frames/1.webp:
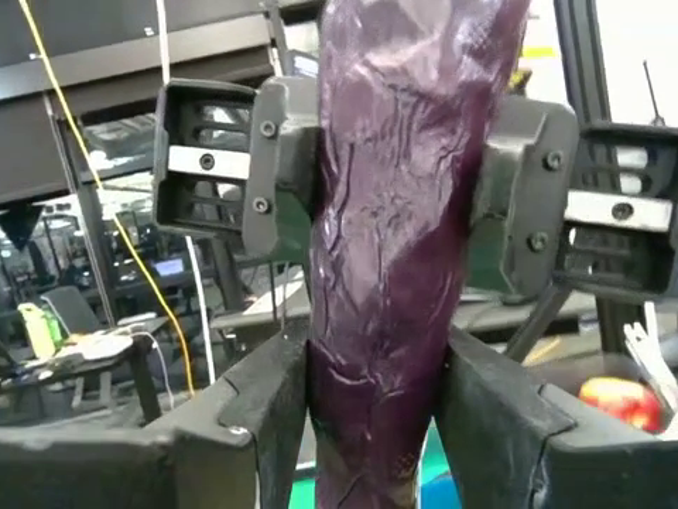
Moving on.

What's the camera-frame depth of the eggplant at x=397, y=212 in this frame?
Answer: about 0.08 m
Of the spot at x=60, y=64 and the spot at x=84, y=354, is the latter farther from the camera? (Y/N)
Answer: N
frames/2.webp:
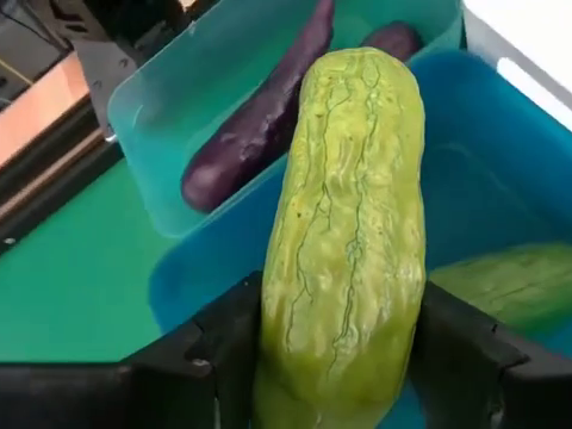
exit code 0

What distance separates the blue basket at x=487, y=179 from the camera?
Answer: about 0.21 m
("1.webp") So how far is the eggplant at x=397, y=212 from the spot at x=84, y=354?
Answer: about 2.05 m
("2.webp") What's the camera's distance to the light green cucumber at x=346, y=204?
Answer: about 0.09 m
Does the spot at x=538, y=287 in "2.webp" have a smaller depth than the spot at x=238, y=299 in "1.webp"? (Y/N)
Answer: Y
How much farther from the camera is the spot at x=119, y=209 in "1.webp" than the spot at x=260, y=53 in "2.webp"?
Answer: 2.74 m
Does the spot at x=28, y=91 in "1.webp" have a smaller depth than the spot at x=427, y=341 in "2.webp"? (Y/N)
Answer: N
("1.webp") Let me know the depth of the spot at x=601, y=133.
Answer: about 0.15 m
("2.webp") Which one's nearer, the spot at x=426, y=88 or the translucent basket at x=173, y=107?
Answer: the spot at x=426, y=88
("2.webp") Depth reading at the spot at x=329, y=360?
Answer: about 0.08 m
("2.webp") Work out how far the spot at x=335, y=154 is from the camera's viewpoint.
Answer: about 0.09 m
